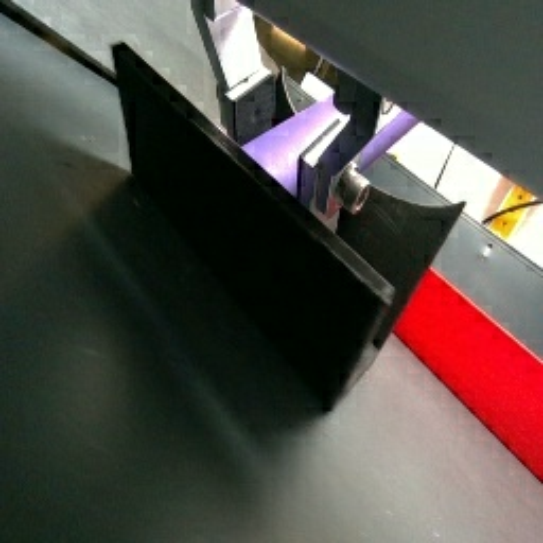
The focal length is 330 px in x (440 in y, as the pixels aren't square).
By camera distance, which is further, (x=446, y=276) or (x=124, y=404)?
(x=446, y=276)

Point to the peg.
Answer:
(283,155)

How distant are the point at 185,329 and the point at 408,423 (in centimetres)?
11.0

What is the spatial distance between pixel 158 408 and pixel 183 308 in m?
0.036

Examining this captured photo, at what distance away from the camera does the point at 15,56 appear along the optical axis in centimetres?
18.1

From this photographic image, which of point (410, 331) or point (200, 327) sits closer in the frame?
point (200, 327)

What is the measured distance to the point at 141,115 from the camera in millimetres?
127

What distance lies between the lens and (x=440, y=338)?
0.258m

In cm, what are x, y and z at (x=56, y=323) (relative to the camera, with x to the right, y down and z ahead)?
(-4.2, 0.8, 6.6)

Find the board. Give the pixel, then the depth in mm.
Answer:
[247, 238], 105 mm

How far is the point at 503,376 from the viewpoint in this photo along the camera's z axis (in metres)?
0.235

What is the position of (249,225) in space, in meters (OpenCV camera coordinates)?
(-0.005, -0.010, 0.102)

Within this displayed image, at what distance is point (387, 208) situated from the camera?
0.558ft

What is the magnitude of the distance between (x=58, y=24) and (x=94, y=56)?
30mm

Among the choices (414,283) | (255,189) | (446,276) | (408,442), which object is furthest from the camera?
(446,276)

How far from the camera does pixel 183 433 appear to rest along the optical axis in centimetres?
6.6

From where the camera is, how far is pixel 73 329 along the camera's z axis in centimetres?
6.8

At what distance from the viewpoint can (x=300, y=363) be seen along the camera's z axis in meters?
0.110

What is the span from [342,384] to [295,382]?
1.7 cm
